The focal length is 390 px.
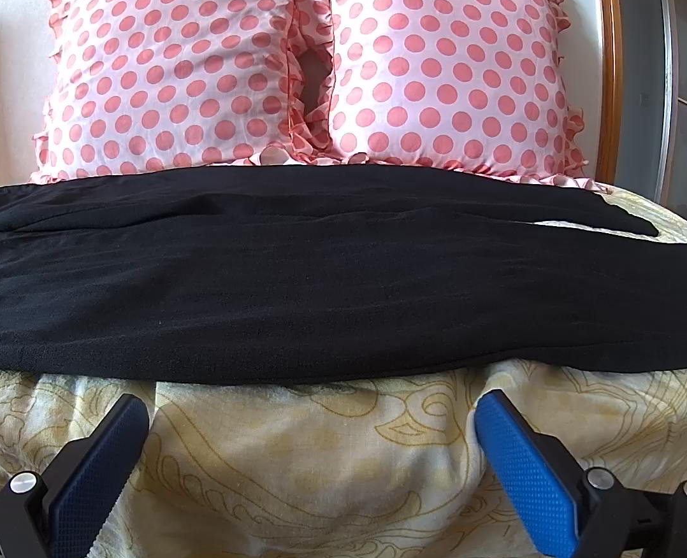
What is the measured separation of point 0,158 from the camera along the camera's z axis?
1.905 ft

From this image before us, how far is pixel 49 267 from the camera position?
200mm

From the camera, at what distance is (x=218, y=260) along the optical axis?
208 mm

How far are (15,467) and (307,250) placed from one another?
0.587 ft

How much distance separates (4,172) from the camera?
0.59 m

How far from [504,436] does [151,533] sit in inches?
3.97

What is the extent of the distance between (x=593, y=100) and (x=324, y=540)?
0.91 meters

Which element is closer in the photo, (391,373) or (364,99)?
(391,373)

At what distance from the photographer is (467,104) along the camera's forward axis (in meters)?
0.48

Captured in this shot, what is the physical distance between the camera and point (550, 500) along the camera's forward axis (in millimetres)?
64

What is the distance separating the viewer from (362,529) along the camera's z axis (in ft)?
0.32

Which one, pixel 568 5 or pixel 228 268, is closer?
pixel 228 268

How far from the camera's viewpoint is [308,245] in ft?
0.73

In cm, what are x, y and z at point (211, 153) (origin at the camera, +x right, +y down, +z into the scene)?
(-17.9, -17.5, 50.1)

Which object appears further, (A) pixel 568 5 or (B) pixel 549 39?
(A) pixel 568 5

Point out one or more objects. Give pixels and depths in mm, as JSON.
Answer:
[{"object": "yellow patterned cover", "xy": [314, 477], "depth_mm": 97}]

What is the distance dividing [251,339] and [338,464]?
0.05 meters

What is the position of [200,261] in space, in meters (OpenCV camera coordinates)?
(-0.078, -0.010, 0.205)
